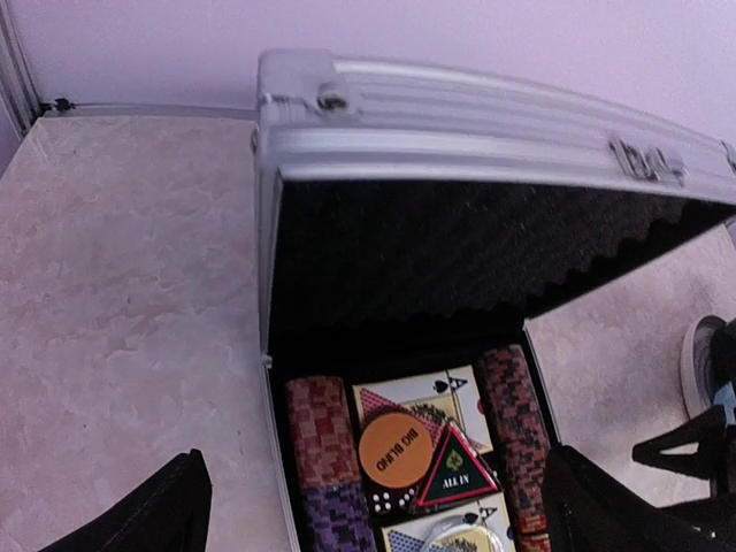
How far does the camera sit from pixel <225, 119> in cm?
38.9
depth check: pixel <674, 60> beyond pixel <192, 439>? Yes or no?
Yes
Which lies at a shorter distance from the camera: pixel <297, 468> or pixel <59, 41>?
pixel <297, 468>
Find the distance between pixel <222, 188> and the camera. Use cm.
34.6
What's the camera's distance to pixel <147, 167> in cm?
33.9
